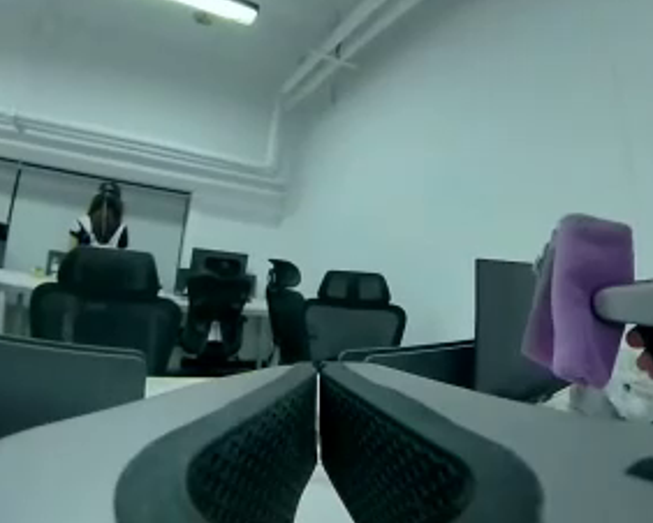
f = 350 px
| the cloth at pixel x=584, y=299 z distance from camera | 0.228 m |
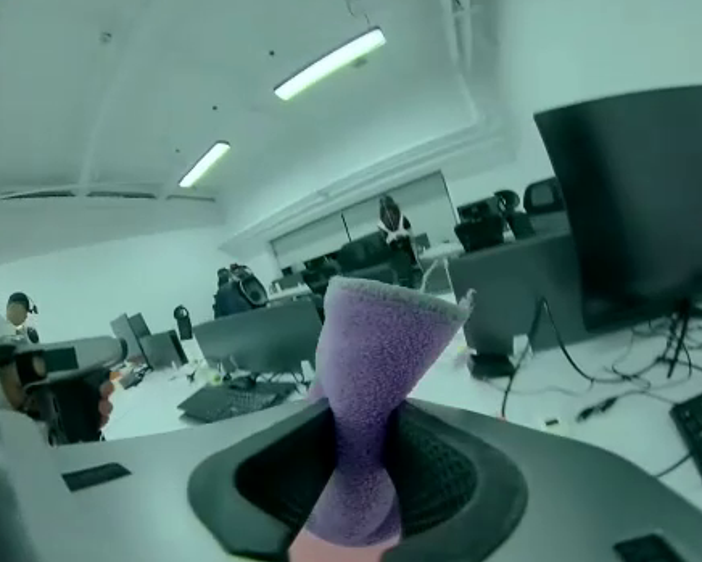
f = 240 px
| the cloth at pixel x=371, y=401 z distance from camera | 0.080 m |
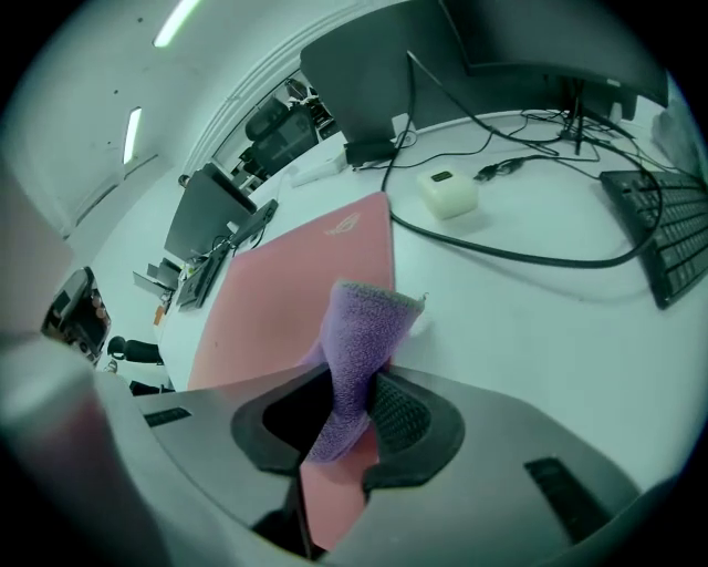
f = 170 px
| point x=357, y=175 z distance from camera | 0.294 m |
